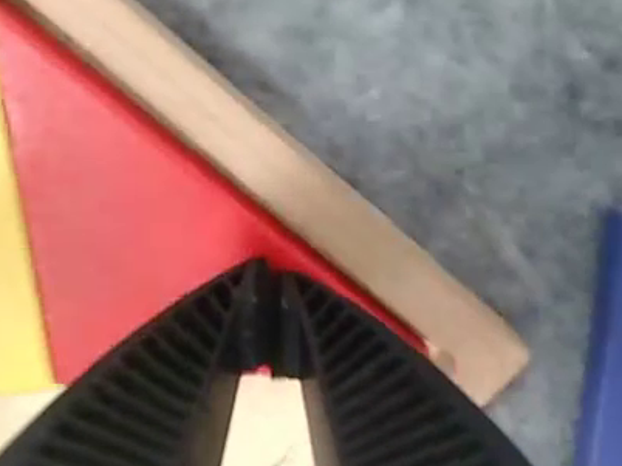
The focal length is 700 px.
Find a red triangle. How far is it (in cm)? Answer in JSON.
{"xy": [133, 220], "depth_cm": 12.0}
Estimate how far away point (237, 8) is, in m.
0.12
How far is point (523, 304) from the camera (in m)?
0.13
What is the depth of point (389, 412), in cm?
9.3
